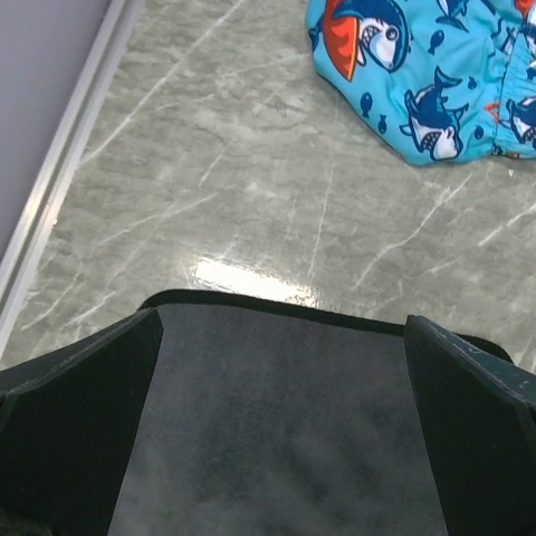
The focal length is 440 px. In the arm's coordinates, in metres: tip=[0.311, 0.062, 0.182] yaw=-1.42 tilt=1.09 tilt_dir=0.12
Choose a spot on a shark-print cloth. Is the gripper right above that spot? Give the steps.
Shark-print cloth: pixel (438, 73)
Spot straight below the gripper: (276, 343)
Gap right in the picture ≈ 0.115 m
Gap up in the picture ≈ 0.201 m
Picture right, in the arm's axes = (cos(yaw), sin(yaw)) = (cos(-1.42), sin(-1.42)) = (0.150, -0.989)
Picture up, in the arm's axes = (-sin(yaw), cos(yaw)) = (0.989, 0.150)
Move = gap right × picture right + gap up × picture up = 0.115 × (0.150, -0.989) + 0.201 × (0.989, 0.150) = (0.216, -0.084) m
Target = tip + move = (0.311, 0.062) + (0.216, -0.084) = (0.527, -0.022) m
Distance to move = √(0.216² + (-0.084)²) = 0.232 m
Lined up (within 0.02 m)? 0.232 ≥ 0.02, so no
